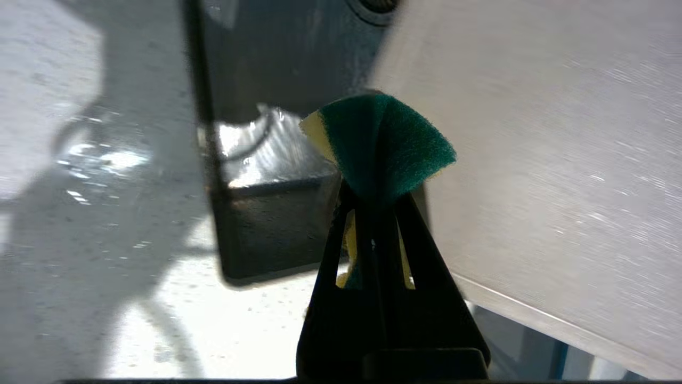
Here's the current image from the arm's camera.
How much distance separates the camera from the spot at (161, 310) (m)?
0.248 m

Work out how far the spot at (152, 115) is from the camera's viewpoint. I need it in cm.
21.8 cm

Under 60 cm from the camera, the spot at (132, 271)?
yes

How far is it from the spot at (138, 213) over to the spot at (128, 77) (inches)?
3.4 in

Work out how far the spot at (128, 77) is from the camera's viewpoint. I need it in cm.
20.9 cm

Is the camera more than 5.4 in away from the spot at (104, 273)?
yes

